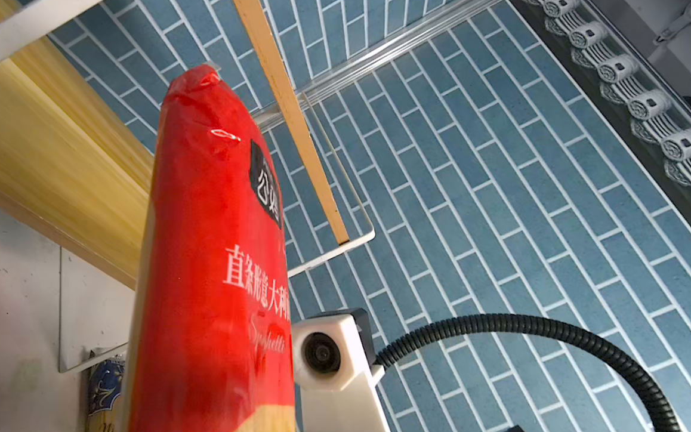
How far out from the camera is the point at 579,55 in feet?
2.759

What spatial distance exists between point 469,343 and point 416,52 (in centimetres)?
54.2

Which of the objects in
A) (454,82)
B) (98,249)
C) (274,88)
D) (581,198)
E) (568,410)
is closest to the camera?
(274,88)

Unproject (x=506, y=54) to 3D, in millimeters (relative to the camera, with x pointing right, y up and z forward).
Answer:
(296, 288, 862)

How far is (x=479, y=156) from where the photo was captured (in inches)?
32.12

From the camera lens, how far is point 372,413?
0.184m

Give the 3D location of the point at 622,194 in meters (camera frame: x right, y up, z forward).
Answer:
(0.442, 0.031, 0.774)

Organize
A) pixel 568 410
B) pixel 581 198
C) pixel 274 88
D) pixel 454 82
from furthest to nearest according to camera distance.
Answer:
pixel 454 82
pixel 581 198
pixel 568 410
pixel 274 88

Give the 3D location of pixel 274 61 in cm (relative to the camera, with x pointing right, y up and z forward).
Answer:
(-4.0, 7.8, 21.9)

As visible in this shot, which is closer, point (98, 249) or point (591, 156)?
point (98, 249)

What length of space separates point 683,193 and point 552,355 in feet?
1.039

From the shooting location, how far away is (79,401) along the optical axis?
15.29 inches

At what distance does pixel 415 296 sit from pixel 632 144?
1.403 ft

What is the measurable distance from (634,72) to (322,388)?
862mm

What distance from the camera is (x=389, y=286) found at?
30.27 inches

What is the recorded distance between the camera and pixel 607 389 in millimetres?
704

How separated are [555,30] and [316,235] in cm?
57.2

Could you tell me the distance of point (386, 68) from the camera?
0.882m

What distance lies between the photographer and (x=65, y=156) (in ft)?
0.905

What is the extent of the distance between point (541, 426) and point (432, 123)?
515mm

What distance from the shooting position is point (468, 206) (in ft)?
2.605

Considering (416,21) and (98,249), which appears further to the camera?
(416,21)

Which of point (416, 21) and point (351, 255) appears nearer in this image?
point (351, 255)
